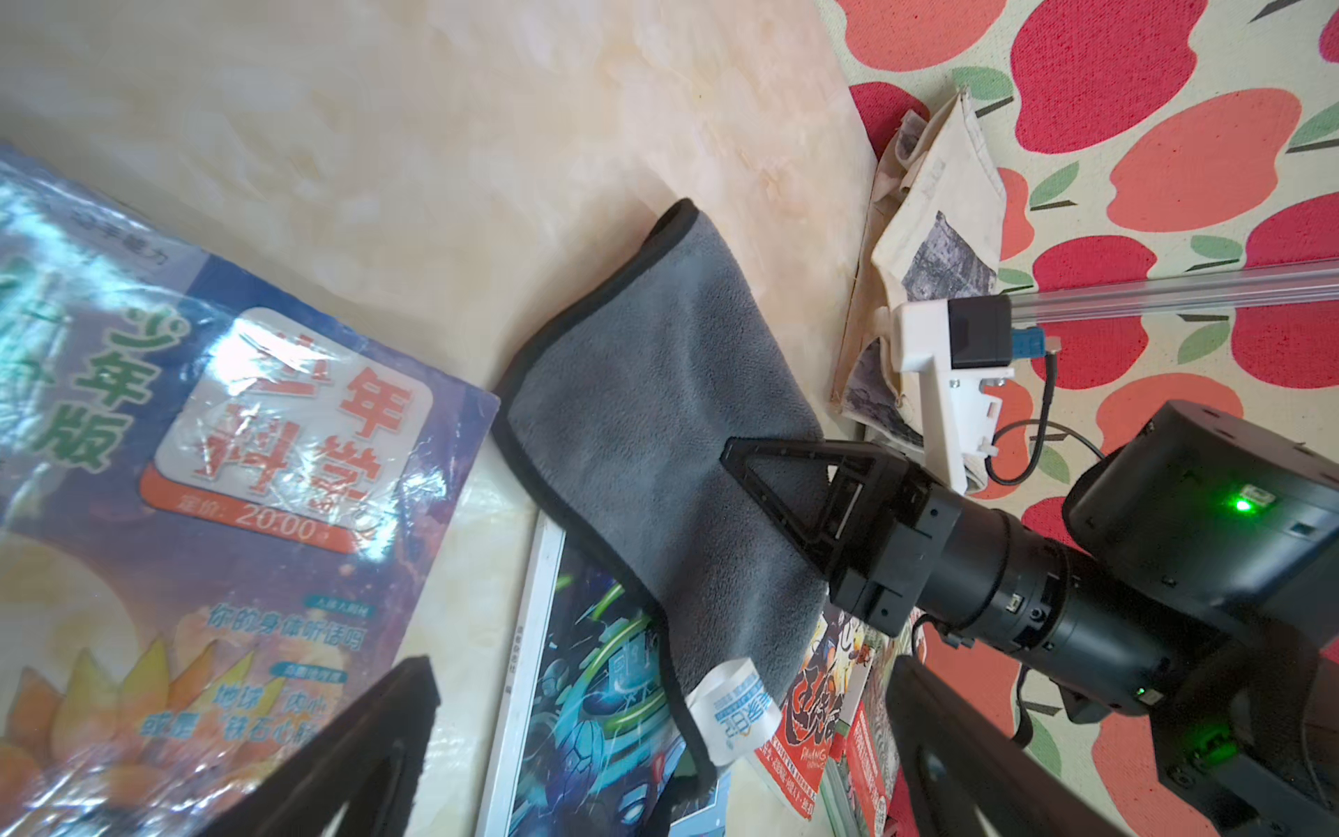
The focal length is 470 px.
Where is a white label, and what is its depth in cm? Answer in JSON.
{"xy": [730, 713], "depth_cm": 23.1}
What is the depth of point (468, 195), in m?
0.179
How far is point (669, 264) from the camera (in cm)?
22.3
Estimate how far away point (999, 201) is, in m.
0.562
